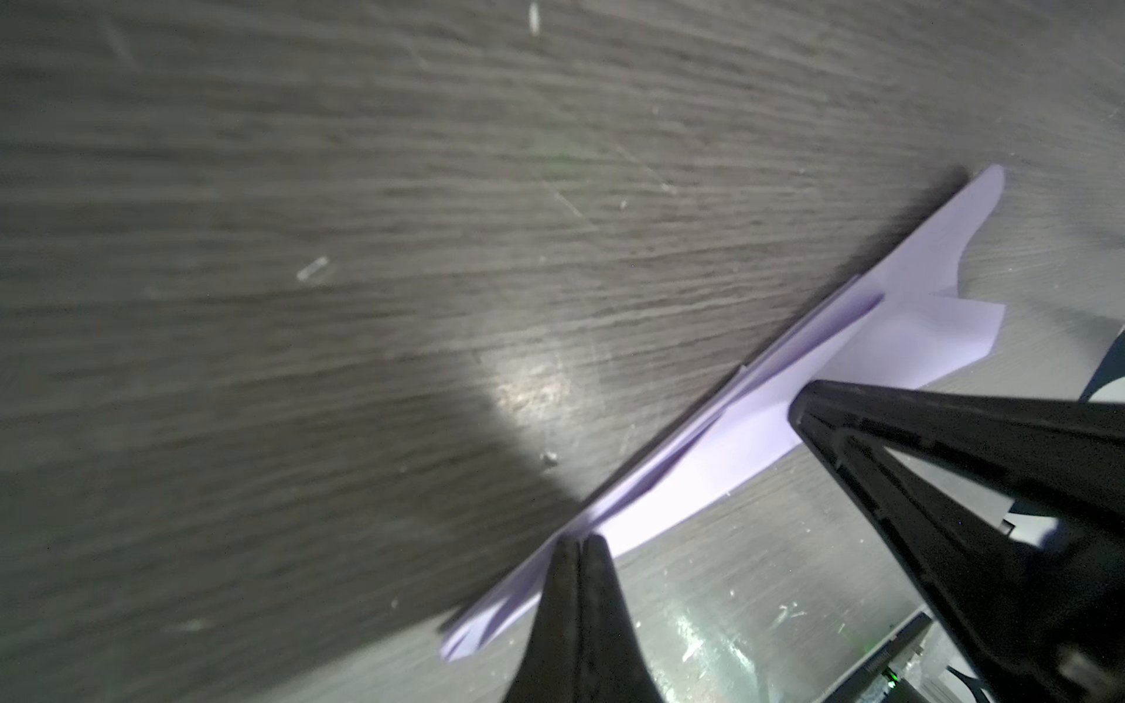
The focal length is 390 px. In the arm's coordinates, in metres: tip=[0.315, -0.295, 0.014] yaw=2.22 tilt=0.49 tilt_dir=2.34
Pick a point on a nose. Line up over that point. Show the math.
Nose: at (494, 616)
Going straight down, the gripper lands at: (564, 552)
Error right in the picture ≈ -0.019 m
Error up in the picture ≈ -0.009 m
Picture right, in the arm's axes = (cos(yaw), sin(yaw)) = (cos(2.22), sin(2.22)) = (-0.605, 0.797)
Picture up, in the arm's axes = (-sin(yaw), cos(yaw)) = (-0.797, -0.605)
Move = error right × picture right + error up × picture up = -0.019 × (-0.605, 0.797) + (-0.009) × (-0.797, -0.605) = (0.019, -0.010) m
New position = tip + move = (0.315, -0.295) + (0.019, -0.010) = (0.334, -0.305) m
Distance to move = √(0.019² + (-0.010)²) = 0.021 m
Lined up already (within 0.02 m)? 0.021 ≥ 0.02, so no
